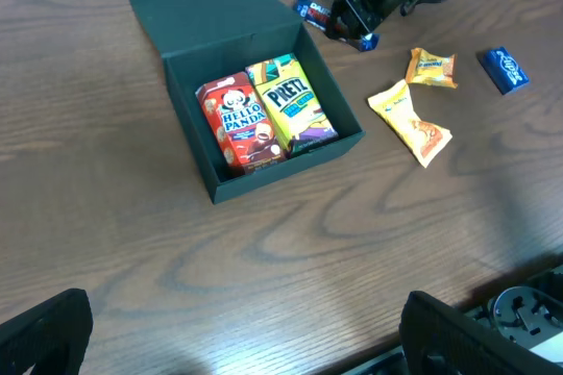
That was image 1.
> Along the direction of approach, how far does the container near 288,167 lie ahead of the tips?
Approximately 31.4 centimetres.
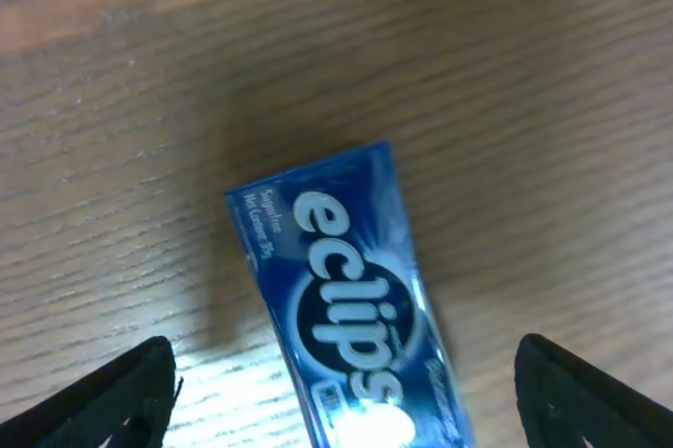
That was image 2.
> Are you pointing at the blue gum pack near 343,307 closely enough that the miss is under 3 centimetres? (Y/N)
Y
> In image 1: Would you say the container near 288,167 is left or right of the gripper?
I'm going with right.
